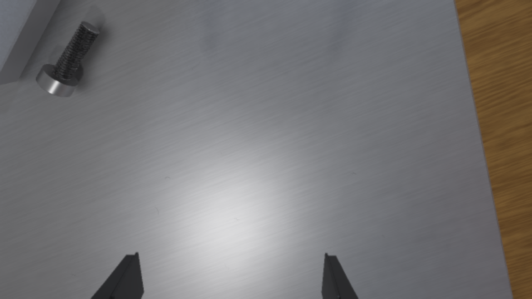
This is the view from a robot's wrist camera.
Q: Nearest to the fingers out of the point at (252, 98) and the bolt?
A: The point at (252, 98).
Q: Which side of the fingers is the point at (439, 198) on, and how far over, in m?
A: Right: 0.131 meters.
Q: Q: lateral offset of the point at (434, 41) from the end effector's fingertips. Use m.
A: Right: 0.110 meters.
Q: What's the distance to the point at (439, 198) from the camera position, in m?
A: Roughly 0.224 meters.
